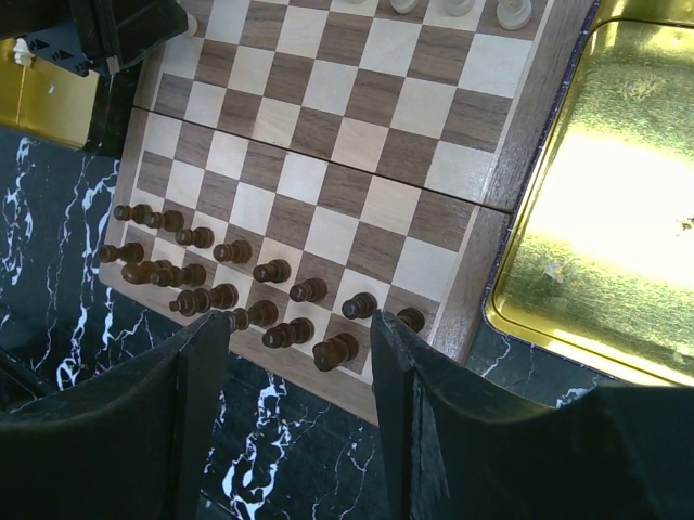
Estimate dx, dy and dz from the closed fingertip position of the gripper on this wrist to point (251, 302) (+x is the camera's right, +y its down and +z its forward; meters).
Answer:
(-0.049, 0.010, 0.168)

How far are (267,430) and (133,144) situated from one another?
9.44 inches

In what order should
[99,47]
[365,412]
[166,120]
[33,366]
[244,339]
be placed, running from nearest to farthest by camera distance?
[99,47] → [365,412] → [244,339] → [166,120] → [33,366]

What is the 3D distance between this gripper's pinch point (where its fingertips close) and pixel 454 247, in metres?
0.141

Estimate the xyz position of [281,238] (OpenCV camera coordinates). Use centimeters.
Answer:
(-4.3, -1.4, 30.6)

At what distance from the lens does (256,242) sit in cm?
31.3

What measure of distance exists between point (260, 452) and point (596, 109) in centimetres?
31.2

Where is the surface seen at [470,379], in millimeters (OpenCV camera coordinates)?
(23, 23, 90)

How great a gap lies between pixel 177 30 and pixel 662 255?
12.45 inches

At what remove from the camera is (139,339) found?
0.391m

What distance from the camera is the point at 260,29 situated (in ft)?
1.012

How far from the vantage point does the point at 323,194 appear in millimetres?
294

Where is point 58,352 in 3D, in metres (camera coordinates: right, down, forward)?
(-0.277, 0.089, 0.432)

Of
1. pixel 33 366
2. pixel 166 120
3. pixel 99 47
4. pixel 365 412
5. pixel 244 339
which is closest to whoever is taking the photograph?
pixel 99 47

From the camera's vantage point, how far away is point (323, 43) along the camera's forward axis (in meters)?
0.292

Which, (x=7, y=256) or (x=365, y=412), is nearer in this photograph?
(x=365, y=412)

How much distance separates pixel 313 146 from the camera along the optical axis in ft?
0.970

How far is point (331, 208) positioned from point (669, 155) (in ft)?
0.589

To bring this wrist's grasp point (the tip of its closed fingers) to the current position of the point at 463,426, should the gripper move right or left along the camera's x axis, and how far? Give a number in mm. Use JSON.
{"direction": "right", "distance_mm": 30}

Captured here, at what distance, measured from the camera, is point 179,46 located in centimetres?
33.4

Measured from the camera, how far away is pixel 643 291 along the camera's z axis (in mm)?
250

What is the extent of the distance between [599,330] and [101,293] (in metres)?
0.384

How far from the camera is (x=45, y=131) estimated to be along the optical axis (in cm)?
42.2

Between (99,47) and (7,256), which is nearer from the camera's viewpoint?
(99,47)

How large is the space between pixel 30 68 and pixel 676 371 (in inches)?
21.86

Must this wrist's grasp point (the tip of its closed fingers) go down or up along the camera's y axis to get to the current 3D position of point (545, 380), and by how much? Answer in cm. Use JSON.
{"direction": "down", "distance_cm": 5.0}
